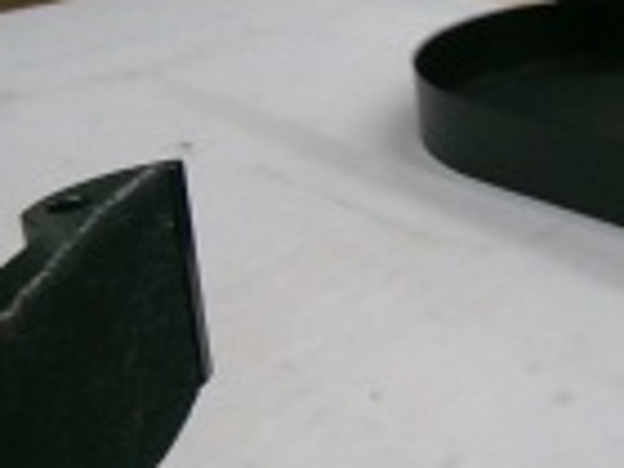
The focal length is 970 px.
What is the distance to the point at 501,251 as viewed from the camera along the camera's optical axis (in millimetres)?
290

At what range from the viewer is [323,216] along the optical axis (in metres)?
0.33

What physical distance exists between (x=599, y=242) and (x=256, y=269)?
0.340 feet

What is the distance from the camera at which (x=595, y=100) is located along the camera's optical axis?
15.71 inches

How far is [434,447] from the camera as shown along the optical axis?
0.22 metres

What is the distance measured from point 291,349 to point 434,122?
0.407ft

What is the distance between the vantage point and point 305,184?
35.7 centimetres

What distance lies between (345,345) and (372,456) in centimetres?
4.6

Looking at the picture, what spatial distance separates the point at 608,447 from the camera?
0.672ft

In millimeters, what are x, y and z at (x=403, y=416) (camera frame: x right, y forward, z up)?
(22, 227, -42)

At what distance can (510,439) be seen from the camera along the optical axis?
0.702 ft

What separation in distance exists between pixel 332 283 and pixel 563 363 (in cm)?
7.9

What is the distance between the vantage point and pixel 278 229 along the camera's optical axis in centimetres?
32.7

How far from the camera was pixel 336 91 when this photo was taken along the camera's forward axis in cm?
44.7

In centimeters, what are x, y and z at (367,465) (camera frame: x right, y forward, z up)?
(1.3, 21.5, -5.0)

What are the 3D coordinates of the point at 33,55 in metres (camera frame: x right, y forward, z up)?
(-0.143, 0.559, 0.096)
